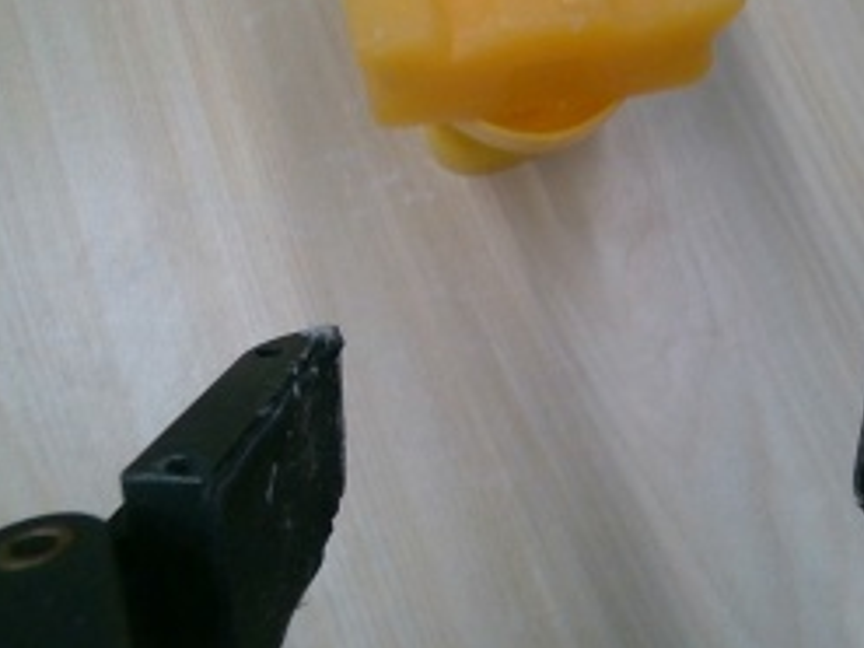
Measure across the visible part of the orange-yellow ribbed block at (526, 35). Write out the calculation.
True size ≈ 6.5 cm
Edge pixels: (351, 35), (715, 35)
Size in the image = 715 - 351 = 364 px
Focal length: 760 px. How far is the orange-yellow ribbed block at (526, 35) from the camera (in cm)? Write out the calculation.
Distance from the camera = focal length * true size / size in the image = 760 * 6.5 / 364 = 13.6 cm
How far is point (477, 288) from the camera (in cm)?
20.9
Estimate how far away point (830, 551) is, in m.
0.201
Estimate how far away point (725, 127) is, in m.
0.225
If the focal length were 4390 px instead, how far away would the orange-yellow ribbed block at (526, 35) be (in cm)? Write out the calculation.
Distance from the camera = focal length * true size / size in the image = 4390 * 6.5 / 364 = 78.4 cm
